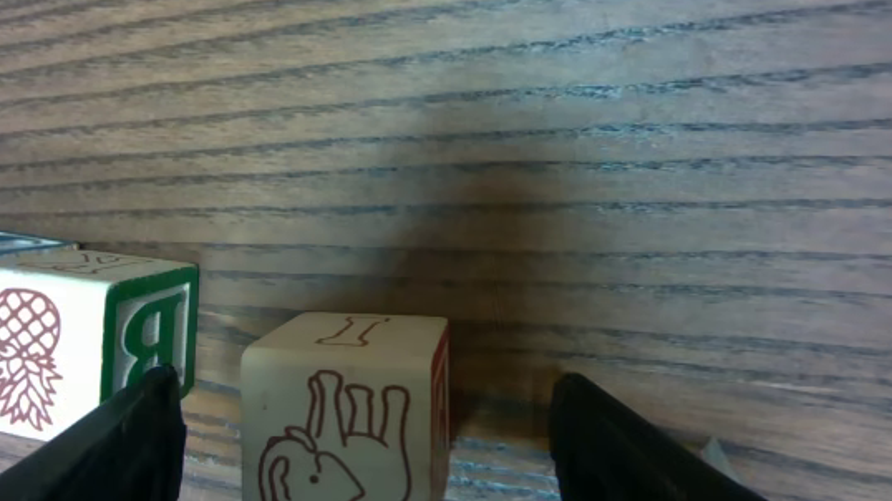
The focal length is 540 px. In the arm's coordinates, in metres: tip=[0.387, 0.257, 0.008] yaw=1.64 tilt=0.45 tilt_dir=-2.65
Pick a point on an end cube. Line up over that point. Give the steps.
End cube: at (345, 403)
Spot straight below the gripper: (379, 399)
Error right in the image ≈ -0.003 m
Error up in the image ≈ 0.005 m
Image right, in the arm's axes = (cos(yaw), sin(yaw)) = (cos(1.64), sin(1.64)) = (-0.069, 0.998)
Image up, in the arm's axes = (-sin(yaw), cos(yaw)) = (-0.998, -0.069)
Move = error right · image right + error up · image up = -0.003 · (-0.069, 0.998) + 0.005 · (-0.998, -0.069) = (-0.005, -0.003) m
Target = tip + move = (0.387, 0.257) + (-0.005, -0.003) = (0.382, 0.254) m
Distance to move = √((-0.005)² + (-0.003)²) = 0.006 m
Lined up to begin with (within 0.02 m)? 0.006 < 0.02, so yes
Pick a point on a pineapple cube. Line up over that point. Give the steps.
Pineapple cube: at (29, 347)
Spot straight below the gripper: (379, 399)
Error right in the image ≈ -0.060 m
Error up in the image ≈ 0.009 m
Image right, in the arm's axes = (cos(yaw), sin(yaw)) = (cos(1.64), sin(1.64)) = (-0.069, 0.998)
Image up, in the arm's axes = (-sin(yaw), cos(yaw)) = (-0.998, -0.069)
Move = error right · image right + error up · image up = -0.060 · (-0.069, 0.998) + 0.009 · (-0.998, -0.069) = (-0.005, -0.061) m
Target = tip + move = (0.387, 0.257) + (-0.005, -0.061) = (0.382, 0.196) m
Distance to move = √((-0.005)² + (-0.061)²) = 0.061 m
Lined up to begin with (within 0.02 m)? 0.061 ≥ 0.02, so no
